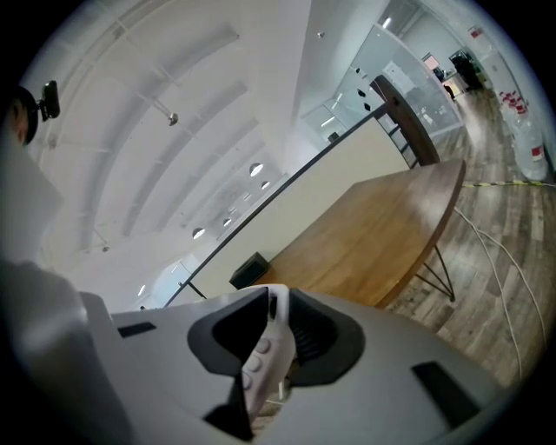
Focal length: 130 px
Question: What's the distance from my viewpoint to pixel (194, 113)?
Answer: I'd say 2043 mm.

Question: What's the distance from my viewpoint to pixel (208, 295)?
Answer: I'd say 803 mm.

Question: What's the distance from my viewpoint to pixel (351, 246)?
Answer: I'd say 335 mm.

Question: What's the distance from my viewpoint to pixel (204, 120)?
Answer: I'd say 2360 mm.

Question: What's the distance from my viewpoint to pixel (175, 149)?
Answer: I'd say 2400 mm.

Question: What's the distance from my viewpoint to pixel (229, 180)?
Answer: I'd say 4575 mm.

